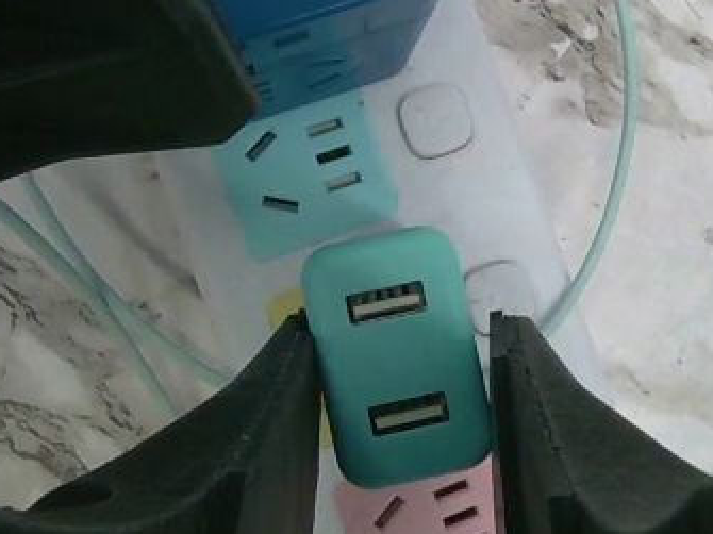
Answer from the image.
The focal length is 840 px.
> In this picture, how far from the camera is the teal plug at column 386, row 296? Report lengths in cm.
Approximately 13 cm.
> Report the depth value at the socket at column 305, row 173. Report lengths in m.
Looks like 0.18 m.
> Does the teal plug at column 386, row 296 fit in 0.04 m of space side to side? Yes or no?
Yes.
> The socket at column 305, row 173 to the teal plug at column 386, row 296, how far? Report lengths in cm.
My estimate is 6 cm.
